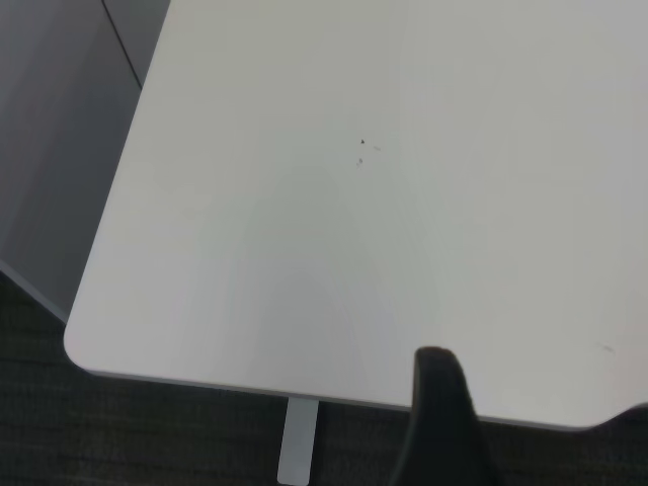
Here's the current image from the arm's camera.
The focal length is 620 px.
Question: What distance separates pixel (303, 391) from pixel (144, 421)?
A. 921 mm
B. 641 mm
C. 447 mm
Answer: A

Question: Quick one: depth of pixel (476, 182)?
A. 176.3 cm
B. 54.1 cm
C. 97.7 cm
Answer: B

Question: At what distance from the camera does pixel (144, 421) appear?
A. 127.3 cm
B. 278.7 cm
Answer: A

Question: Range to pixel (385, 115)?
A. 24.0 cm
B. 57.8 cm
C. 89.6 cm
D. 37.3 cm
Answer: B

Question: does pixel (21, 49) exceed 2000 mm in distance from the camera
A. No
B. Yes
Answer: A

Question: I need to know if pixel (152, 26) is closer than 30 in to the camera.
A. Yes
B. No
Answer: B

